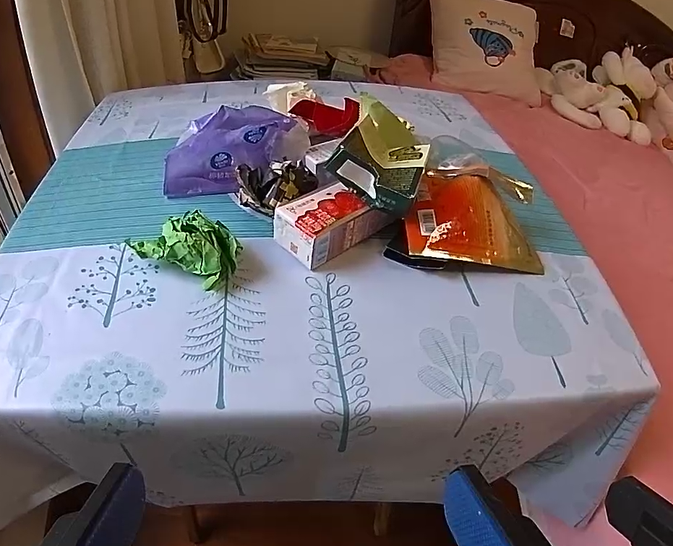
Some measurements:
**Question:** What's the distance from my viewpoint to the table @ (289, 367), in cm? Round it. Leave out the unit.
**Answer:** 36

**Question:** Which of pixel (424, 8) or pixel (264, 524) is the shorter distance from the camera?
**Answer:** pixel (264, 524)

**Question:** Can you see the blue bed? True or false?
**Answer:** False

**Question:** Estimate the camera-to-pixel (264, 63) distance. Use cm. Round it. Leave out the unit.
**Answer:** 129

